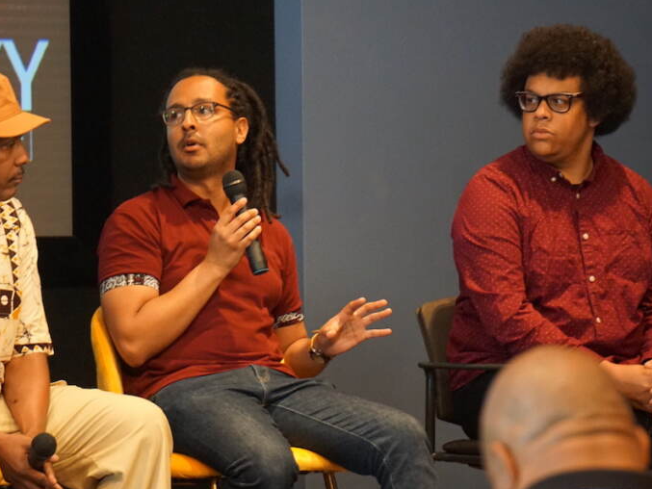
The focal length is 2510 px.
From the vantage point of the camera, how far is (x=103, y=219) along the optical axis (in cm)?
826

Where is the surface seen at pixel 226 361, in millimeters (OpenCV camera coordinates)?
(-270, 318, 6830)

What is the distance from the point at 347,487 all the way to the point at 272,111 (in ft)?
4.40

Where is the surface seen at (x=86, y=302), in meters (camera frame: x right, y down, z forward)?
(-0.80, 0.19, 8.32)

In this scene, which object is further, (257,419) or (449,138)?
(449,138)

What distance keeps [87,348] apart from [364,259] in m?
0.97

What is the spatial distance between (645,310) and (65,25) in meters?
2.16

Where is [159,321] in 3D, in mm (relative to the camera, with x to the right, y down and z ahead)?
(-435, 200, 6555)

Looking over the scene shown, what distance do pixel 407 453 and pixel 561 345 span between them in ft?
2.50

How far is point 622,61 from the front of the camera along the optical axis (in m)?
7.54

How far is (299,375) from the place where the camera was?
725 centimetres

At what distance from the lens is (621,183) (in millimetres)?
7474

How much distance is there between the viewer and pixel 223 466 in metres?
6.19

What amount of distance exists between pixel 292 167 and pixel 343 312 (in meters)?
1.62

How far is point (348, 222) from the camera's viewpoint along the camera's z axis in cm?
825

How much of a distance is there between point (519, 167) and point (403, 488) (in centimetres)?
142

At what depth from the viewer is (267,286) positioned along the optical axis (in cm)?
713

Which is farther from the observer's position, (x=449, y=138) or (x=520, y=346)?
(x=449, y=138)

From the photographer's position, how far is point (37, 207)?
8.12 meters

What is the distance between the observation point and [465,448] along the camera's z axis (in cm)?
673
